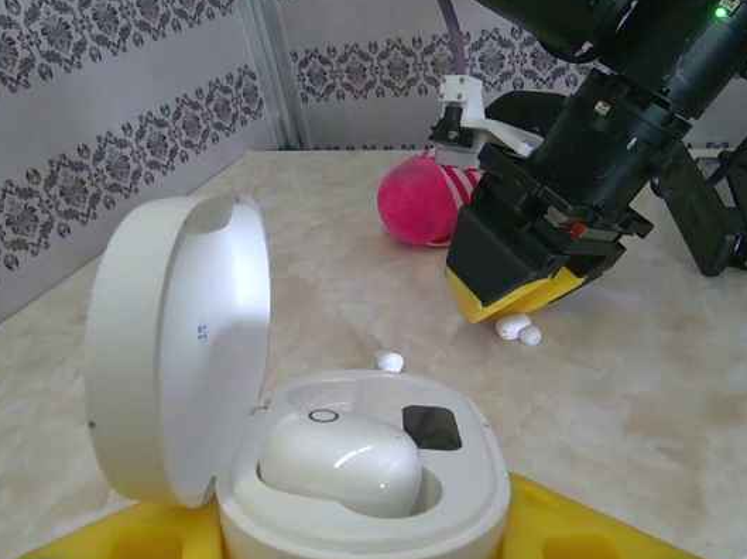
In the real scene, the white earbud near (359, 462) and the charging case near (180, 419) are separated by twenty-three millimetres, point to point.
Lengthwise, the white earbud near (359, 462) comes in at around twenty millimetres.
